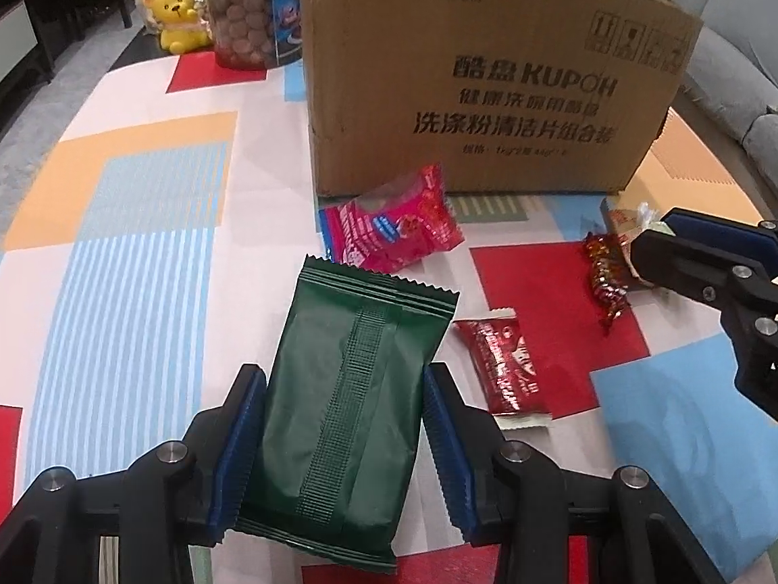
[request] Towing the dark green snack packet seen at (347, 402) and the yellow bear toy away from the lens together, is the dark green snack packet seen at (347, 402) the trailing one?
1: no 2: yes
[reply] 2: yes
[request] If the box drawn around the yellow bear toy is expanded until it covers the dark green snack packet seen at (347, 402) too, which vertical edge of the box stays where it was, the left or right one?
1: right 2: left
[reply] 2: left
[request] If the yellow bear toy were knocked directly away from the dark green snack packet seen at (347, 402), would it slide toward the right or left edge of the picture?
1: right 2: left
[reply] 2: left
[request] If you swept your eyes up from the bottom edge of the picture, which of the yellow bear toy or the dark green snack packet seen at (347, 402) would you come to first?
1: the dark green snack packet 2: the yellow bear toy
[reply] 1: the dark green snack packet
